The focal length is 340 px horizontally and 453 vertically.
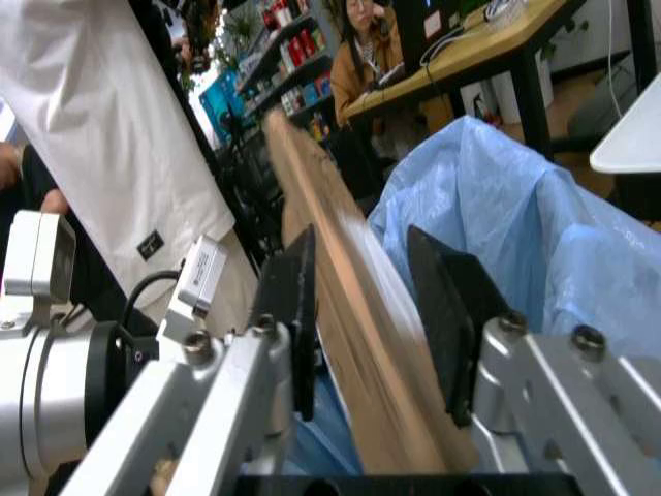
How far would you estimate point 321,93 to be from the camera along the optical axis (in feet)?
8.29

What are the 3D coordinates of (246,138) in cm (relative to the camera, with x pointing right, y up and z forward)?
(-80.8, 82.5, 332.6)

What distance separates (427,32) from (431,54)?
0.07 m

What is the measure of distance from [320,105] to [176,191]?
194.3cm

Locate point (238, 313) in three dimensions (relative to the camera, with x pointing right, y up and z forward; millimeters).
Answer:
(-209, -111, 782)

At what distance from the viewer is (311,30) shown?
2443mm

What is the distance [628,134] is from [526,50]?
2.558 feet

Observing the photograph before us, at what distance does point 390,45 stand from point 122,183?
5.002 ft

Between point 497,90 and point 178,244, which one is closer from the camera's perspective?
point 178,244

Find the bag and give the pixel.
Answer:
[515,227]

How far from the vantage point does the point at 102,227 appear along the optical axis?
28.04 inches

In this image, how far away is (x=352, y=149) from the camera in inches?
73.11

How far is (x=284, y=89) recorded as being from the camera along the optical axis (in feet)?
9.56

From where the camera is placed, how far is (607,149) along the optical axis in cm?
29.8

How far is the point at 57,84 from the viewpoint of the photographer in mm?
636

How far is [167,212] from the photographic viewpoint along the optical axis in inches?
28.84

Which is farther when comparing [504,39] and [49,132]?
[504,39]

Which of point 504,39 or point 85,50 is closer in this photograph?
point 85,50
